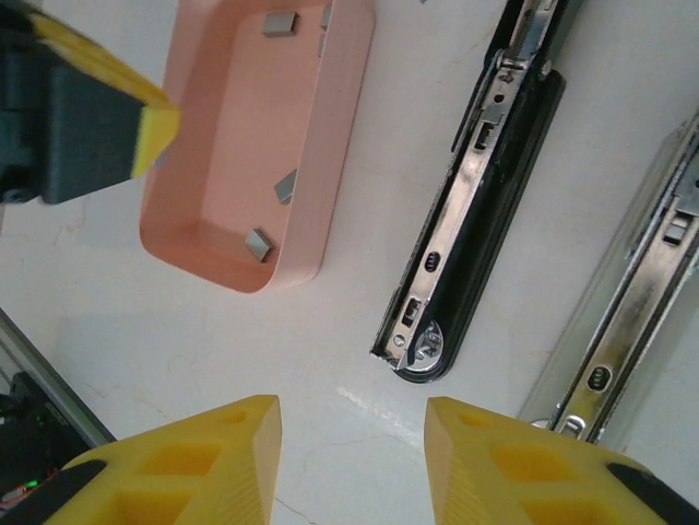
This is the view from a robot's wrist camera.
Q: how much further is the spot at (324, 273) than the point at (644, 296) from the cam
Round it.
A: 0.11 meters
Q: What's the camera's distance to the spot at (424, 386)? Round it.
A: 0.21 meters
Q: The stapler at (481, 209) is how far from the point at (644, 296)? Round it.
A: 0.07 meters
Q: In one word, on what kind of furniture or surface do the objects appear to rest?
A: Tabletop
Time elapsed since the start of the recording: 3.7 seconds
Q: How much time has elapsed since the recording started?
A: 3.7 seconds
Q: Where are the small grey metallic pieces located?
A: In the pink tray
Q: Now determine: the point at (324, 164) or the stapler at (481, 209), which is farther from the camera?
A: the point at (324, 164)
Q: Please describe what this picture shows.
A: The picture shows yellow gripper fingers above a pale surface holding a pink tray with small grey metallic pieces, a black stapler and another stapler with a clear body.
